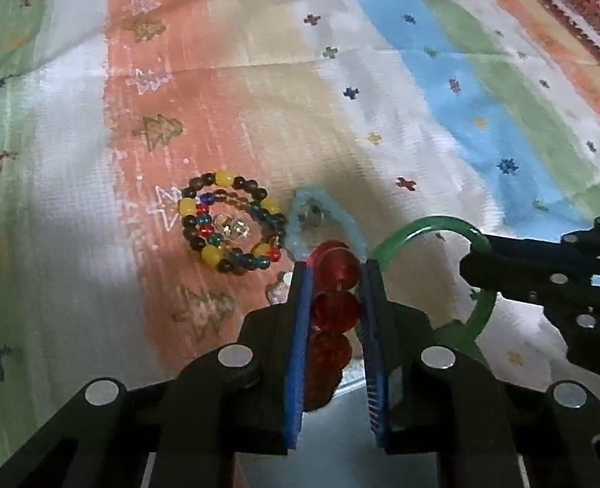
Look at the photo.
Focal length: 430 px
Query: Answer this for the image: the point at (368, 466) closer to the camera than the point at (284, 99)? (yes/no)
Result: Yes.
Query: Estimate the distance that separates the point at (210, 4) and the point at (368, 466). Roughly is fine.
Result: About 18 inches.
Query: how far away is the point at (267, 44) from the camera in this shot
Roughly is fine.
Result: About 16 inches.
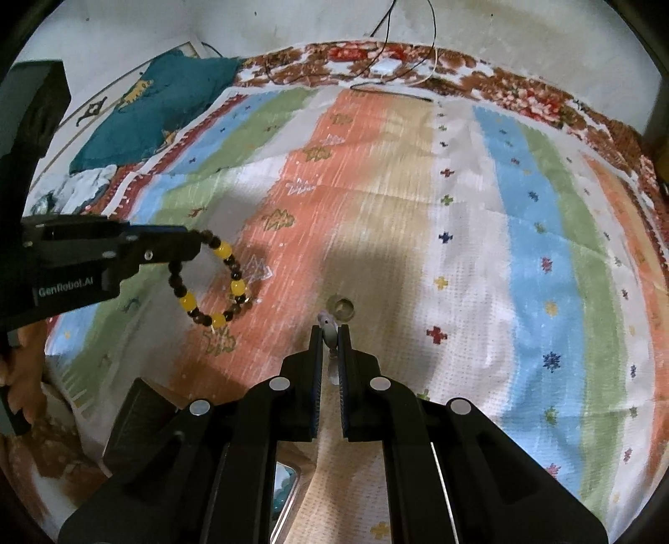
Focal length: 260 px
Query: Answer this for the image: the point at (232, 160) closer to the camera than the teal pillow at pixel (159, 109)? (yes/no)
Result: Yes.
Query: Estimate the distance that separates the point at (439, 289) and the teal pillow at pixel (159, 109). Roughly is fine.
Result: About 31 inches.
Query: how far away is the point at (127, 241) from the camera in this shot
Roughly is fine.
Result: About 4 inches.
